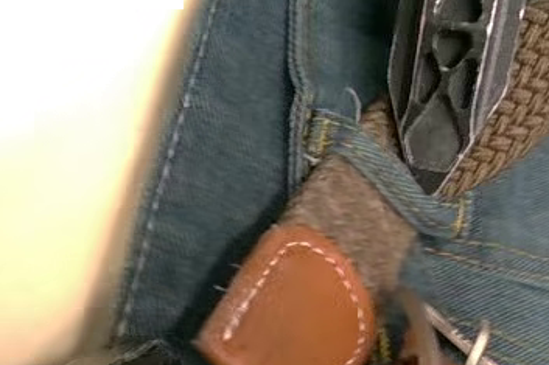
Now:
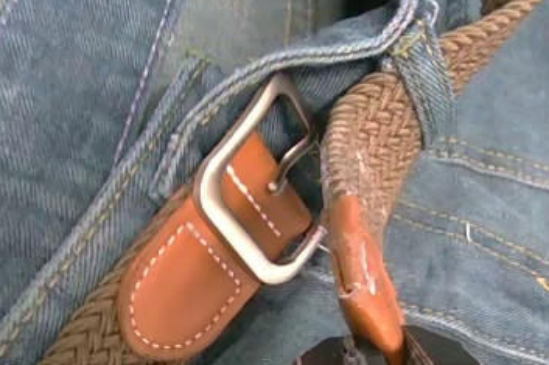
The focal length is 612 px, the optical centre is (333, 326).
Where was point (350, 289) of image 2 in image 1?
moved
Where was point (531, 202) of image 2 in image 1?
out of view
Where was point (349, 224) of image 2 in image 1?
moved
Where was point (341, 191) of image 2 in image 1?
moved
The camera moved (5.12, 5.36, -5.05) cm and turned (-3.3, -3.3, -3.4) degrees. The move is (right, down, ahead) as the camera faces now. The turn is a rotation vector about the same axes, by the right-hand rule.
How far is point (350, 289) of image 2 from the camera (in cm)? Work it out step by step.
Match in image 1: it moved, so can't triangulate
Estimated depth ≈ 8.3 cm
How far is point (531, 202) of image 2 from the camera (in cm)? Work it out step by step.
Match in image 1: out of view, so can't triangulate
Estimated depth ≈ 22.1 cm
